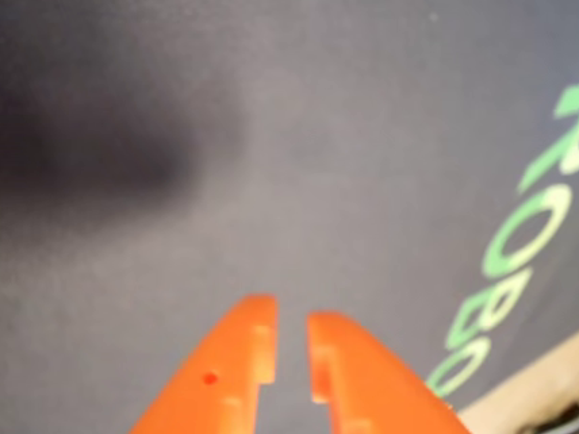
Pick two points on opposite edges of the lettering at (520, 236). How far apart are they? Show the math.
True span ≈ 11.3 cm
Endpoints: (486, 276), (567, 185)
Apparent span = √((567 − 486)² + (276 − 185)²) = 122 px
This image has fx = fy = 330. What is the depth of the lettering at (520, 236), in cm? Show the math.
Distance = focal length × true span / apparent span = 330 × 11.3 / 122 = 30.6 cm
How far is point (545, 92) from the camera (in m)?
0.230
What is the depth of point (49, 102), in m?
0.106
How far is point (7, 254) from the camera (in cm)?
12.1
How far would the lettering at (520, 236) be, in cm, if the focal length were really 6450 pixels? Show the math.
Distance = focal length × true span / apparent span = 6450 × 11.3 / 122 = 597.4 cm
